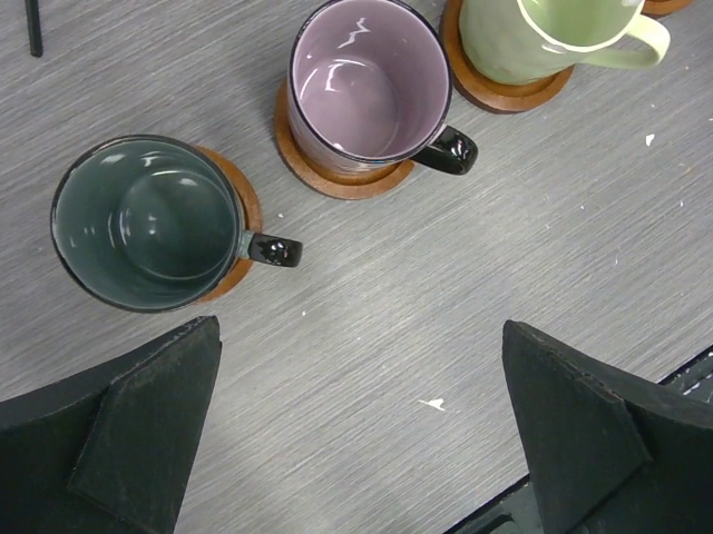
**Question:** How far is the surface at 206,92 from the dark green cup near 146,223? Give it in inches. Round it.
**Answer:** approximately 4 inches

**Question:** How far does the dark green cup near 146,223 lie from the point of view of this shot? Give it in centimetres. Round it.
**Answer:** approximately 32 centimetres

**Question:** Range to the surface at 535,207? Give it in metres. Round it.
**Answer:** approximately 0.38 metres

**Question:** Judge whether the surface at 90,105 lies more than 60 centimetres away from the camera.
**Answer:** no

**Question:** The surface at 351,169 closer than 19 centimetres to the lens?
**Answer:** no

